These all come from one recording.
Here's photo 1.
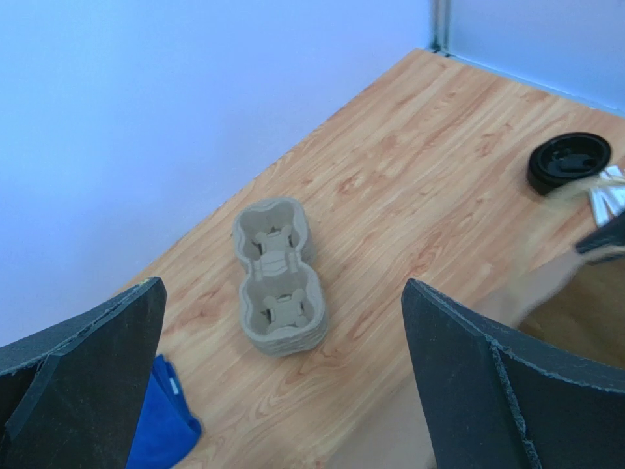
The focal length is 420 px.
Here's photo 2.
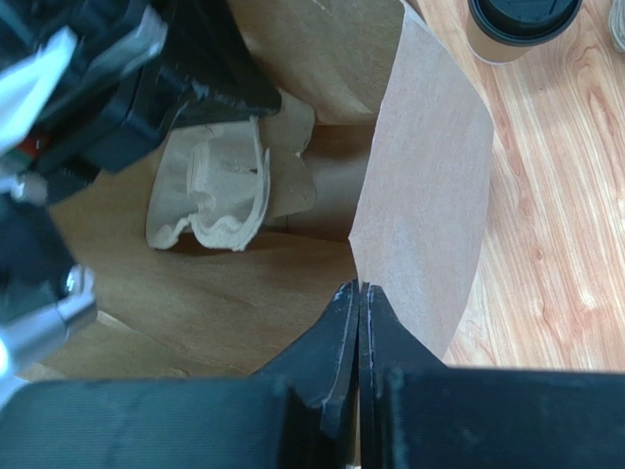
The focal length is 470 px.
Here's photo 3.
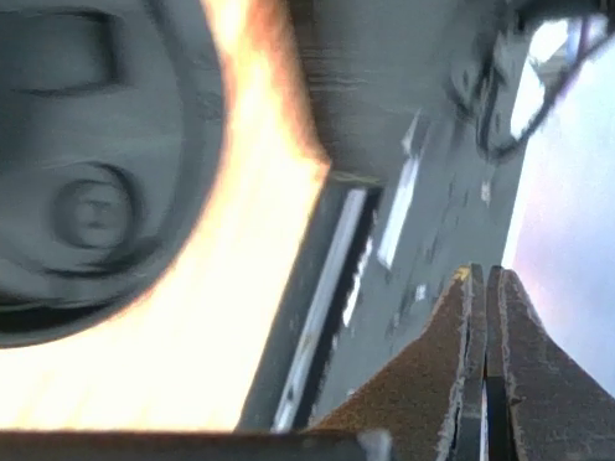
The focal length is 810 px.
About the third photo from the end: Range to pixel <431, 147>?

0.735 m

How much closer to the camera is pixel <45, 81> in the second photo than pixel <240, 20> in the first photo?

0.485 m

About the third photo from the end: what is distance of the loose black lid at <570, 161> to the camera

0.611 m

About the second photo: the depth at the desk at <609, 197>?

0.434 m

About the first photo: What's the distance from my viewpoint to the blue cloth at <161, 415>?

0.522 m

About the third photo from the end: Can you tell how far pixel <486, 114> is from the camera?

0.755 m

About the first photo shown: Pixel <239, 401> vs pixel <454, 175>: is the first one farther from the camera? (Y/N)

N

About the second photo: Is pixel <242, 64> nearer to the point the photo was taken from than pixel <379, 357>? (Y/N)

N

